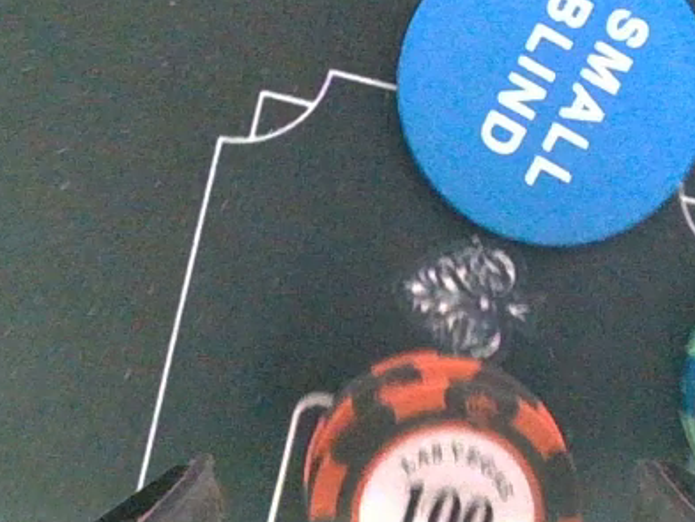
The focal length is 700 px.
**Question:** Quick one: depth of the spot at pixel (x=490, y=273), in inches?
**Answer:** About 4.3 inches from the camera.

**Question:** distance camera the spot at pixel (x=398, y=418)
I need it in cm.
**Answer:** Approximately 9.9 centimetres.

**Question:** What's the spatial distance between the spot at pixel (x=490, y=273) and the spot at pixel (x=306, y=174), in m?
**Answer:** They're about 0.033 metres apart.

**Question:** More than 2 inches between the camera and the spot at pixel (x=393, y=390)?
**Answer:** yep

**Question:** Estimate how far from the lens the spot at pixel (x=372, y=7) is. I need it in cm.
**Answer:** 10.7 centimetres from the camera.

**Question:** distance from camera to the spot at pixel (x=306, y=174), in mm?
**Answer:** Depth: 108 millimetres.

